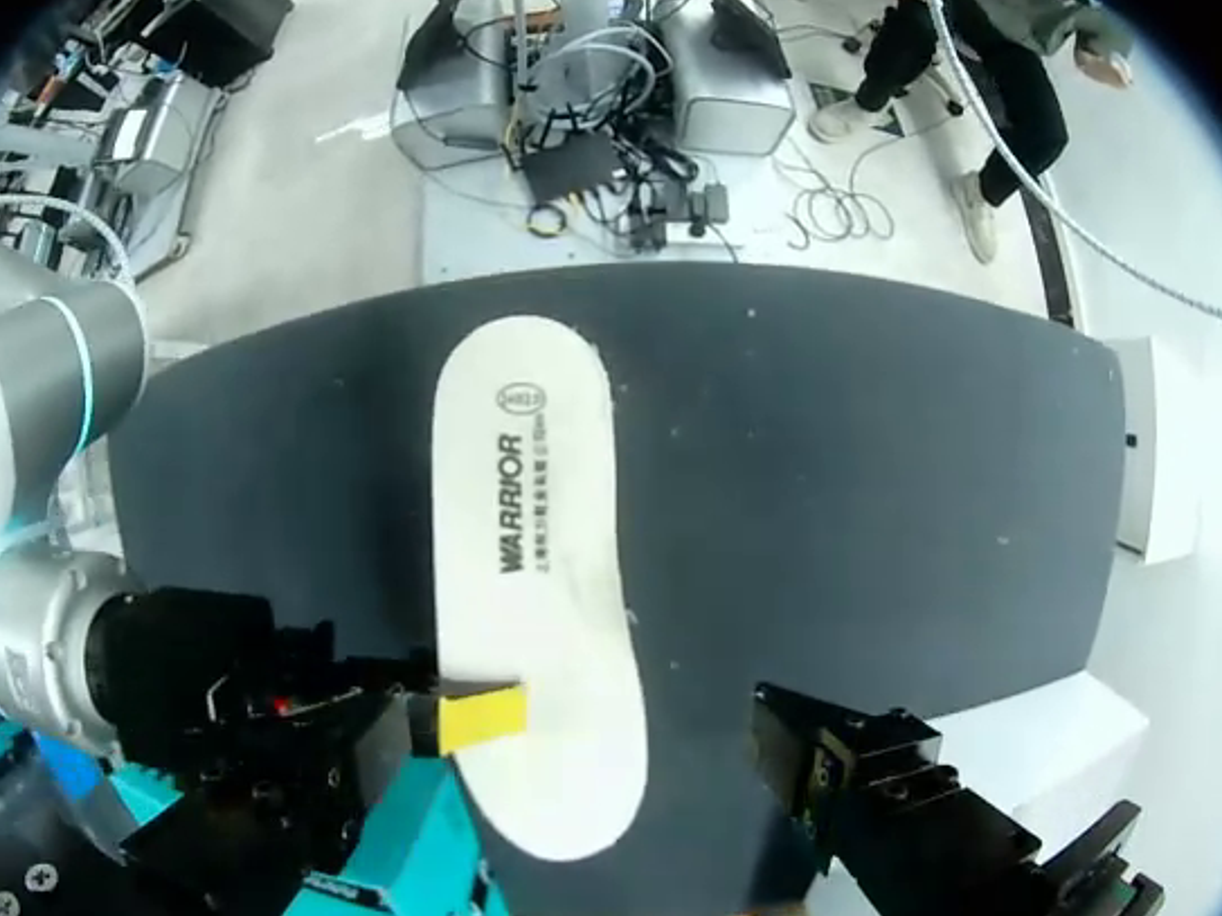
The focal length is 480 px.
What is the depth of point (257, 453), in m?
0.33
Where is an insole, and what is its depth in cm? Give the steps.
Pixel: (525, 464)
Edges: (437, 600), (620, 580)
Apparent size = √((620 − 437)² + (600 − 580)²) = 184 px
Physical size ≈ 6.9 cm
Distance = focal length × physical size / apparent size = 480 × 6.9 / 184 = 18.0 cm
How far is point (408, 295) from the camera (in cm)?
29.8
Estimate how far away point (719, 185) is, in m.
0.75
